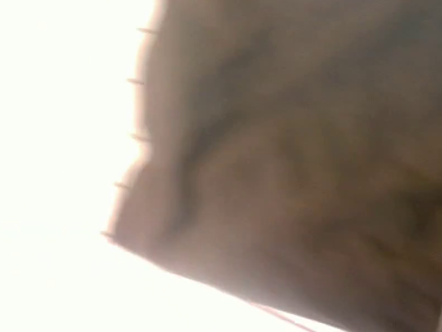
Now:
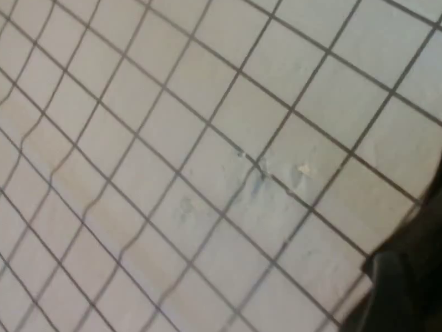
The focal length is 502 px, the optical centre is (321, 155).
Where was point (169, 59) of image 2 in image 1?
out of view
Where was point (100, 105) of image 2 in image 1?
out of view
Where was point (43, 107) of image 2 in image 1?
out of view
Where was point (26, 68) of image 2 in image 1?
out of view
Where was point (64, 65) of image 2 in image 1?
out of view
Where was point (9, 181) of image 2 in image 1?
out of view
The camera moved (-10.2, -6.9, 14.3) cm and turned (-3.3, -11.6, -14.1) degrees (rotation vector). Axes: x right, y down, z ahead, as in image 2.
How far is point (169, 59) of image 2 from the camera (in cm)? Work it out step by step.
Match in image 1: out of view, so can't triangulate
Depth ~ 28.0 cm
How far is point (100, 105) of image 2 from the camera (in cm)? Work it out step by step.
Match in image 1: out of view, so can't triangulate
Depth ~ 30.5 cm
